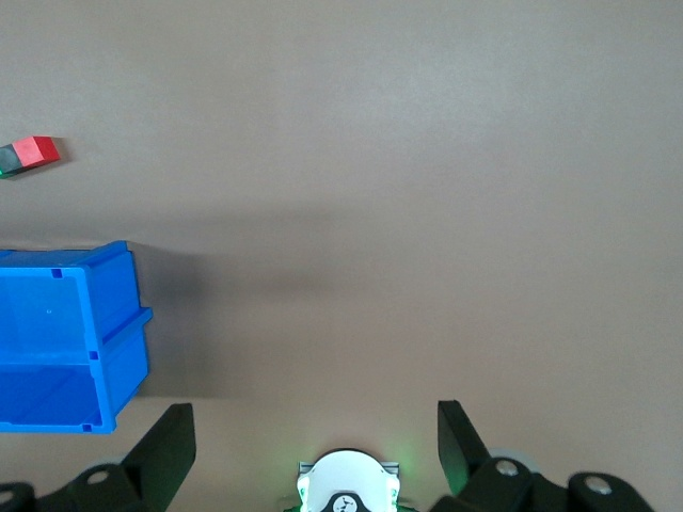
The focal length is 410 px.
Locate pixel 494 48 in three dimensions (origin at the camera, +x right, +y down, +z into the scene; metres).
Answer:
(0.205, -0.286, 0.559)

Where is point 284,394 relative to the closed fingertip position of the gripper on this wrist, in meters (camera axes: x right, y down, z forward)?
(-0.094, 0.179, 0.556)

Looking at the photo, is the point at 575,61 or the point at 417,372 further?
the point at 417,372

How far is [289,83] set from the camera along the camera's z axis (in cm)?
58.6

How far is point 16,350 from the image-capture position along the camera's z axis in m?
0.72

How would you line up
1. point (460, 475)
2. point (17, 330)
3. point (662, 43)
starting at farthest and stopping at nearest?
1. point (17, 330)
2. point (662, 43)
3. point (460, 475)

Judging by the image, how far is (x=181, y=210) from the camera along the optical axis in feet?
2.11

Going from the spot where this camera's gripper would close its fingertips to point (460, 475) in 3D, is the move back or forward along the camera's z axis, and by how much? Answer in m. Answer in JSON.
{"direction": "back", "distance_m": 0.043}

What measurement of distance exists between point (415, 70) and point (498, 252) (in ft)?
0.96

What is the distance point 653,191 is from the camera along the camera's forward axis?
0.60 meters

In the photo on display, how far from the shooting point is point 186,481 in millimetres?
782

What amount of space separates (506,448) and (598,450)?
15.8 cm

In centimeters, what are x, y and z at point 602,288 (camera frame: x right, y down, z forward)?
(40.2, 4.8, 63.9)

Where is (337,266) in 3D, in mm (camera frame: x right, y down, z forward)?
(-10, 13, 653)

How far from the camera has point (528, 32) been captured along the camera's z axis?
552 millimetres

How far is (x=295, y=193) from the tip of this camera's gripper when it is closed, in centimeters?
49.4

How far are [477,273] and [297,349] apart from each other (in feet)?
1.05

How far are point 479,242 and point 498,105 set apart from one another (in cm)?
19.9

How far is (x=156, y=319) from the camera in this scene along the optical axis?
2.285 ft

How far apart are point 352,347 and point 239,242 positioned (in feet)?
0.83

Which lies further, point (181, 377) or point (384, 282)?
point (181, 377)

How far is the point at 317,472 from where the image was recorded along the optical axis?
2.420 feet

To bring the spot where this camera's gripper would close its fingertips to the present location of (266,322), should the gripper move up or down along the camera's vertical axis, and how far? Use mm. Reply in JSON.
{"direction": "down", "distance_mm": 48}

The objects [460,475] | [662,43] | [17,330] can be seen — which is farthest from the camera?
[17,330]

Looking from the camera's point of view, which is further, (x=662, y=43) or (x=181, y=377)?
(x=181, y=377)

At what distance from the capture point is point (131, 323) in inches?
25.23

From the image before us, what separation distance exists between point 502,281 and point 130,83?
2.073ft
